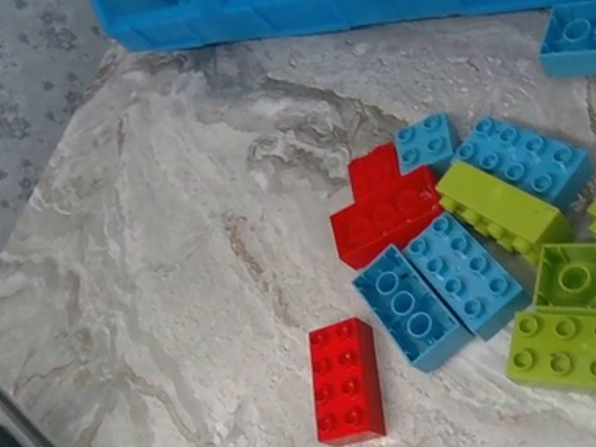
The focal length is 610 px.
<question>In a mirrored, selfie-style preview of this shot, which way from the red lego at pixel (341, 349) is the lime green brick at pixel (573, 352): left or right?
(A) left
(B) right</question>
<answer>A</answer>
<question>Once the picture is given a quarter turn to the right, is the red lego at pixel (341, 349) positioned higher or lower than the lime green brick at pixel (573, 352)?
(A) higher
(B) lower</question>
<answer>A</answer>
